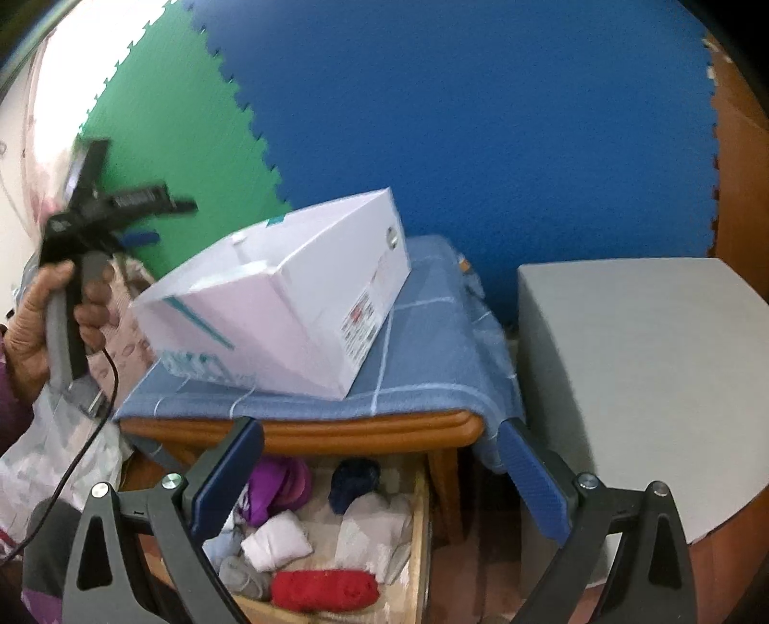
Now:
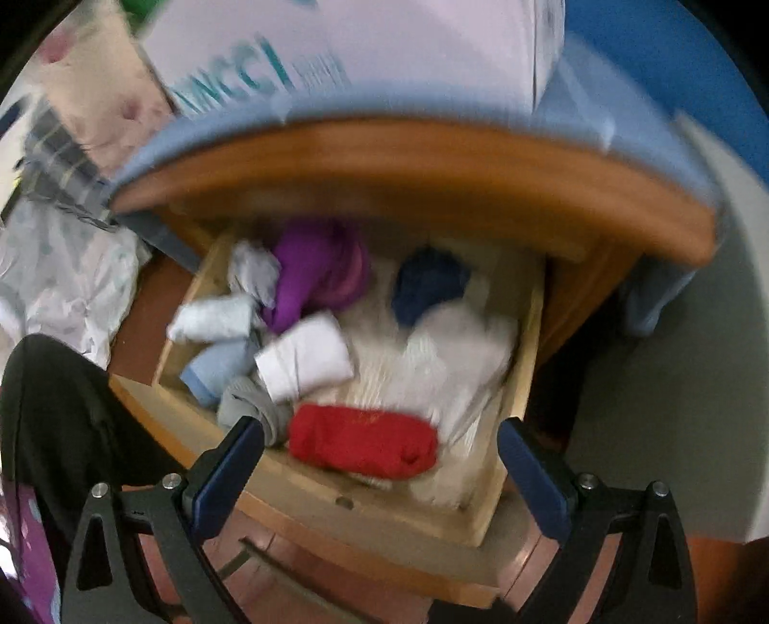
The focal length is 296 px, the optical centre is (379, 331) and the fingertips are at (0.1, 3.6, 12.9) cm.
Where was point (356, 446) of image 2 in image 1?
[318, 592]
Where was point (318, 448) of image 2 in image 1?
[293, 597]
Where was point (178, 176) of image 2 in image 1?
[173, 429]
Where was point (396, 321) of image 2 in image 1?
[334, 512]
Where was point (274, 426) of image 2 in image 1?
[261, 588]
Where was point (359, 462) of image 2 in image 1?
[322, 602]
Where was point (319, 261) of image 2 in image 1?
[274, 479]
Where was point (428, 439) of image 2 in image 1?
[366, 581]
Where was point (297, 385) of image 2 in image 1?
[273, 559]
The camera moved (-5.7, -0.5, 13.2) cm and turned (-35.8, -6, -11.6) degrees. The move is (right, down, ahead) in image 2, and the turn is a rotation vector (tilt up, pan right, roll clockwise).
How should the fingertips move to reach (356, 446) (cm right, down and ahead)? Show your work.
In image 1: (318, 592)
Lens distortion: too large to triangulate
Depth ≈ 21.2 cm
Right of the camera ≈ -1.7 cm
Down from the camera ≈ 8.7 cm
Offset = (right, down, depth) - fingertips = (-1.7, 8.7, 21.2) - (0.1, 3.6, 12.9) = (-1.8, 5.1, 8.3) cm
If I closed now, would that point be between the fingertips? no
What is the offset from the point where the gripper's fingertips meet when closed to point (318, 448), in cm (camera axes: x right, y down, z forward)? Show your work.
In image 1: (293, 597)
Lens distortion: too large to triangulate
Depth ≈ 22.5 cm
Right of the camera ≈ -4.9 cm
Down from the camera ≈ 9.5 cm
Offset = (right, down, depth) - fingertips = (-4.9, 9.5, 22.5) - (0.1, 3.6, 12.9) = (-5.0, 5.9, 9.6) cm
If I closed now, would that point be between the fingertips? no
